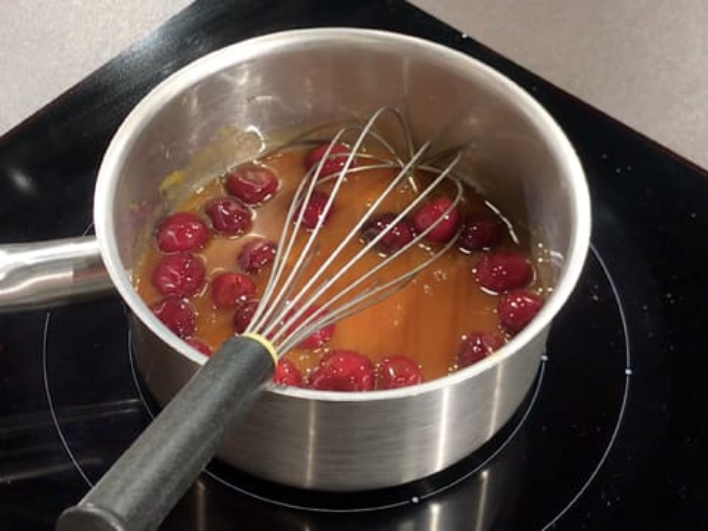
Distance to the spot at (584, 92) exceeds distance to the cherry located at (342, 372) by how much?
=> About 13.8 cm
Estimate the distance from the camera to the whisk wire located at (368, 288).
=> About 54.9 cm
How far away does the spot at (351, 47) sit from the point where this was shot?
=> About 57.0 cm
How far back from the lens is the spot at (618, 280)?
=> About 56.4 cm
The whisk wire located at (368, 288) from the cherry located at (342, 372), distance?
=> About 5.0 cm
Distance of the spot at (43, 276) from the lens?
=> About 51.1 cm
